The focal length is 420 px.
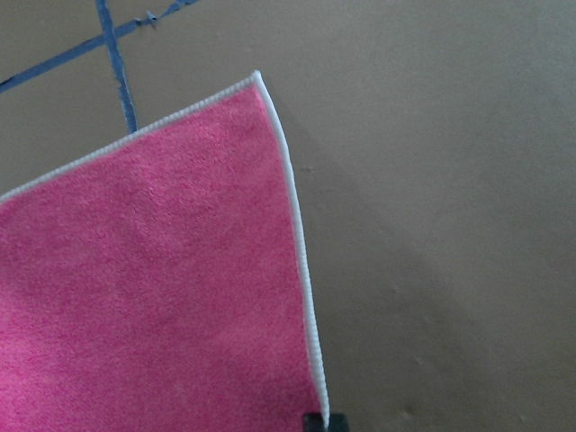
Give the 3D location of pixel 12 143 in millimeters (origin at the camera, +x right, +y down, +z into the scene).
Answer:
(-241, -62, 361)

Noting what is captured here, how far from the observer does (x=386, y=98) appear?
0.30 m

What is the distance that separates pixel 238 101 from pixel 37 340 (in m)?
0.23

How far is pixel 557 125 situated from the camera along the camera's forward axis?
0.897ft

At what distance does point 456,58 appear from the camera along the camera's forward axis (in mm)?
297

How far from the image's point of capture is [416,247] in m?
0.27

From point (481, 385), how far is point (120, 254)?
0.831ft

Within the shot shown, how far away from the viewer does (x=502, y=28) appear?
11.63 inches

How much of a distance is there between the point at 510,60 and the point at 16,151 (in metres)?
0.40

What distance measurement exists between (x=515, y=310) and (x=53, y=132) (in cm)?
37.7

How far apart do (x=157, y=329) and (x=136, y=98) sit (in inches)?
7.46

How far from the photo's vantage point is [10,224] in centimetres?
33.5

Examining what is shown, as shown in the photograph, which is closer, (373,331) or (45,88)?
(373,331)

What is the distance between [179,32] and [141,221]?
16.6 cm

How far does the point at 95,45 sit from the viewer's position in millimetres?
366

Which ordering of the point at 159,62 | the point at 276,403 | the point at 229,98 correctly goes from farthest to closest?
the point at 159,62 > the point at 229,98 > the point at 276,403

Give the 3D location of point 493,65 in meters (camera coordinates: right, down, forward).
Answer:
(0.143, -0.105, 0.291)

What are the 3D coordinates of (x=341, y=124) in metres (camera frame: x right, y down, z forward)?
(0.038, -0.066, 0.304)

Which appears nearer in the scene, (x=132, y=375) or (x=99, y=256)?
(x=132, y=375)

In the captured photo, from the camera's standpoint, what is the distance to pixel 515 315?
9.95 inches

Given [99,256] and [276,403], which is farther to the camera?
[99,256]

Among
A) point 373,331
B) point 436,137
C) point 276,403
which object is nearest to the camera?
point 276,403

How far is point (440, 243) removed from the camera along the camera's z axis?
10.67 inches
